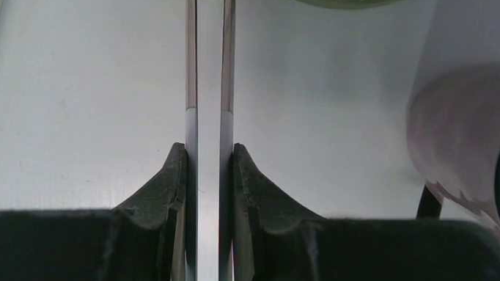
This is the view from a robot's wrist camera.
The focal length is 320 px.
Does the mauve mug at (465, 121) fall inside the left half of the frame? no
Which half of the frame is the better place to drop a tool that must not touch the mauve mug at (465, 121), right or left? left
